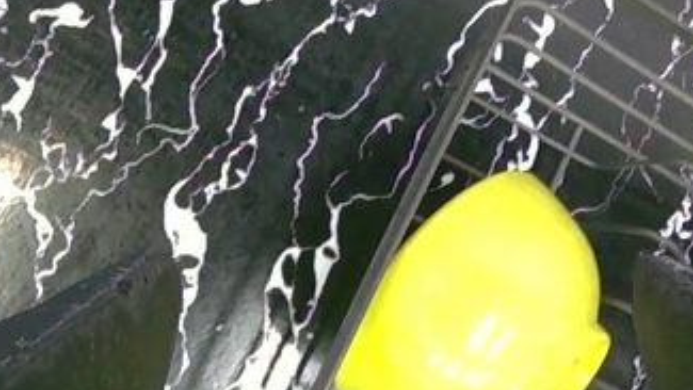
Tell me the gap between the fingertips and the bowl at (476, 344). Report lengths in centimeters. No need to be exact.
The gap is 12 centimeters.

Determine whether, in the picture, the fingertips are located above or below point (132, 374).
The fingertips appear above point (132, 374) in the picture.

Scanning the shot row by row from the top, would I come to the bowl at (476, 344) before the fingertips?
No.

